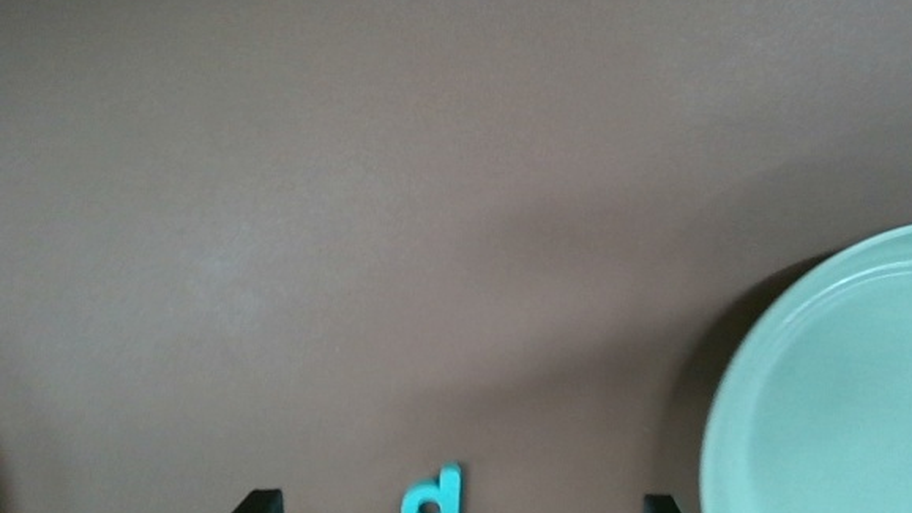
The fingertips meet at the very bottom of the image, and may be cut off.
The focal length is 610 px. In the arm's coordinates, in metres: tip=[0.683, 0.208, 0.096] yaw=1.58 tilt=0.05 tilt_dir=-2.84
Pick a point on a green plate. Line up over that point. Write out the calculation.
Green plate: at (857, 449)
Where the gripper would land: (484, 408)
Gap right in the picture ≈ 0.160 m
Gap up in the picture ≈ -0.019 m
Picture right, in the arm's axes = (cos(yaw), sin(yaw)) = (cos(1.58), sin(1.58)) = (-0.009, 1.000)
Picture up, in the arm's axes = (-sin(yaw), cos(yaw)) = (-1.000, -0.009)
Move = gap right × picture right + gap up × picture up = 0.160 × (-0.009, 1.000) + (-0.019) × (-1.000, -0.009) = (0.018, 0.160) m
New position = tip + move = (0.683, 0.208) + (0.018, 0.160) = (0.701, 0.368) m
Distance to move = √(0.018² + 0.160²) = 0.161 m
Lined up to begin with (within 0.02 m)? 0.161 ≥ 0.02, so no
